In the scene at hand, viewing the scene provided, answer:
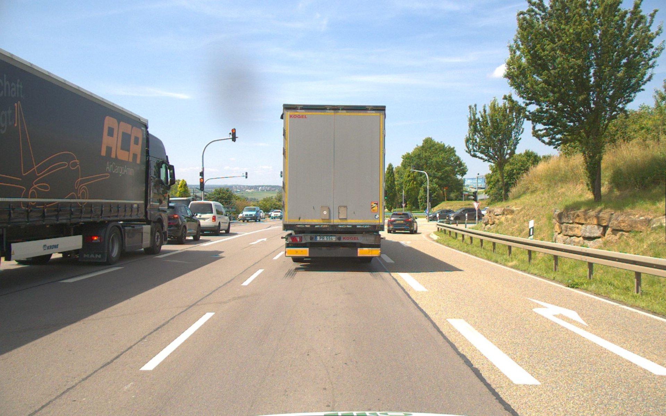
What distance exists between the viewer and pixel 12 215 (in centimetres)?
966

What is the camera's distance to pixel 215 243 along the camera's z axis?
24411 mm

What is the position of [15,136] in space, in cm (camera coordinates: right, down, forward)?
(-569, -114, 986)

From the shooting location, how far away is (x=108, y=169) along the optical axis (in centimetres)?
1386

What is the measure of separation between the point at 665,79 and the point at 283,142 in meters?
19.1

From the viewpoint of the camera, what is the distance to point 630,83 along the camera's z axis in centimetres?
1748

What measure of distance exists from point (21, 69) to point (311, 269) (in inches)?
300

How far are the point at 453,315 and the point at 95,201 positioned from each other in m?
9.08

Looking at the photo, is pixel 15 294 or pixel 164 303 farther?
pixel 15 294

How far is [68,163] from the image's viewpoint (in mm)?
11793

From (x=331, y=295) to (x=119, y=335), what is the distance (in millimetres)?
4122

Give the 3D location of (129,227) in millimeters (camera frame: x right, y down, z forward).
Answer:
(-5829, 622, 15657)

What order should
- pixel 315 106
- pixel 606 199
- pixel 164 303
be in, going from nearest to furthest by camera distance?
1. pixel 164 303
2. pixel 315 106
3. pixel 606 199

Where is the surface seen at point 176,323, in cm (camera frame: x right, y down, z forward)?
(-216, 151, 746)

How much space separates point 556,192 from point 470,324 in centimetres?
1968

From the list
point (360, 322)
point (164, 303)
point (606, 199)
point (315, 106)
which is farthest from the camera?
point (606, 199)

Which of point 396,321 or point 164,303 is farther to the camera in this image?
point 164,303

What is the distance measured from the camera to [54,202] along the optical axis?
1120 cm

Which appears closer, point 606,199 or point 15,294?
point 15,294

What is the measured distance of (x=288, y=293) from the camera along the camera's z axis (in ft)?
33.9

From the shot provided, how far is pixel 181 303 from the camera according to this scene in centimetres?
901

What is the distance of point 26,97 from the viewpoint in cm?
1020

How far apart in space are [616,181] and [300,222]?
13115mm
